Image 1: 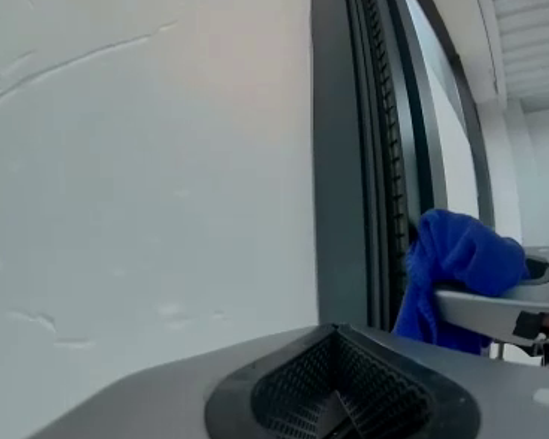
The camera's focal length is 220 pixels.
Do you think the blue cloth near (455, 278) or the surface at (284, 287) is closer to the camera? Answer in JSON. {"estimate": "blue cloth near (455, 278)"}
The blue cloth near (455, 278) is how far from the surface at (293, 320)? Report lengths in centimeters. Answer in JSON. {"estimate_cm": 13.1}
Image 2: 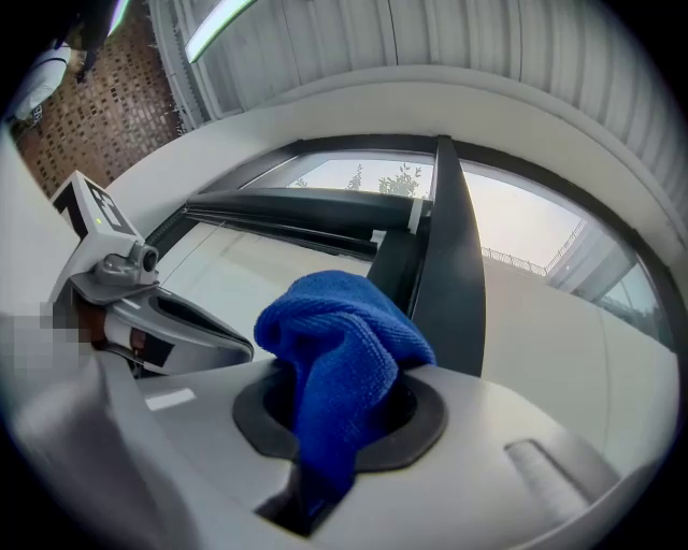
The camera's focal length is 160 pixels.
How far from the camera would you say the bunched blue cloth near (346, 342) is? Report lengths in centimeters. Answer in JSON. {"estimate_cm": 6.7}
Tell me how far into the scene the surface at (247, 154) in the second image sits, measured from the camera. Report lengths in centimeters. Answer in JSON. {"estimate_cm": 71.5}
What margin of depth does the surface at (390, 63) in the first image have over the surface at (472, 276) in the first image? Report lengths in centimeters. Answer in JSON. {"estimate_cm": 6.8}
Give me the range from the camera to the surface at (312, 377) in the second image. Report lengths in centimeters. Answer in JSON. {"estimate_cm": 6.9}
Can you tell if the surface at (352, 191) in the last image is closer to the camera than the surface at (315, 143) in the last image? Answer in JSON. {"estimate": true}
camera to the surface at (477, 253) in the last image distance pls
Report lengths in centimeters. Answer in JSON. {"estimate_cm": 13.8}
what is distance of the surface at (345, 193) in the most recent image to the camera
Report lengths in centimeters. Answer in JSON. {"estimate_cm": 21.6}
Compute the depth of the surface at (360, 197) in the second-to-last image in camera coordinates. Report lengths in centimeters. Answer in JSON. {"estimate_cm": 17.0}
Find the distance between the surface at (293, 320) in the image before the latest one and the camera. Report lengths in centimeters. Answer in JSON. {"estimate_cm": 18.3}
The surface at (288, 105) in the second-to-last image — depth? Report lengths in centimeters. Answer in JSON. {"estimate_cm": 20.0}
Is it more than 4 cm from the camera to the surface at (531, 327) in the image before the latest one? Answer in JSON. {"estimate": true}
